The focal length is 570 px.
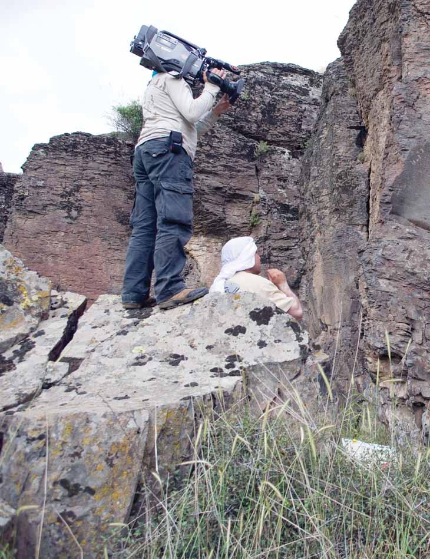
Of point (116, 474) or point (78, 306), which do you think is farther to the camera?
point (78, 306)

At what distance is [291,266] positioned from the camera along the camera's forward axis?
6695 millimetres

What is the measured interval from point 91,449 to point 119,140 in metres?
6.01

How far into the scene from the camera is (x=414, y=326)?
12.4 feet

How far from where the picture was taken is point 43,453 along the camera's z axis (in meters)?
2.16

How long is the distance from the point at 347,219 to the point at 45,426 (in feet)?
12.9

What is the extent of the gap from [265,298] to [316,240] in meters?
2.87

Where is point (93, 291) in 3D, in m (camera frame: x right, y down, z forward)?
(-1.46, 0.14, 6.94)

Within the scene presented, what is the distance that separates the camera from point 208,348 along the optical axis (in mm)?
3170

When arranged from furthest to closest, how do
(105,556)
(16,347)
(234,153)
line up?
(234,153) → (16,347) → (105,556)

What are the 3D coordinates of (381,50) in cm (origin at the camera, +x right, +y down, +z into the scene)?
(143, -195, 490)

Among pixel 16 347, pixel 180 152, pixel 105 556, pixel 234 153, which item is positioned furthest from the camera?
pixel 234 153

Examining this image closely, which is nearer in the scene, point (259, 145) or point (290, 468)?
point (290, 468)

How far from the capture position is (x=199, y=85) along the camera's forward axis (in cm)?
730

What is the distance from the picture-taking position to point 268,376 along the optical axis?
9.80ft

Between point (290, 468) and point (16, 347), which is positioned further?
point (16, 347)

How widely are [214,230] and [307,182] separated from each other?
126cm

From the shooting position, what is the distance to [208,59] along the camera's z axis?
425 centimetres

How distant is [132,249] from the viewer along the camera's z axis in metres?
4.12

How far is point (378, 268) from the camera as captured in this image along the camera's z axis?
4004 mm

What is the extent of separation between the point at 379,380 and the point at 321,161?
113 inches

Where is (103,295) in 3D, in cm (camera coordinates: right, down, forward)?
(-80, 12, 409)

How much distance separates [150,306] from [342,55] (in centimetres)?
355
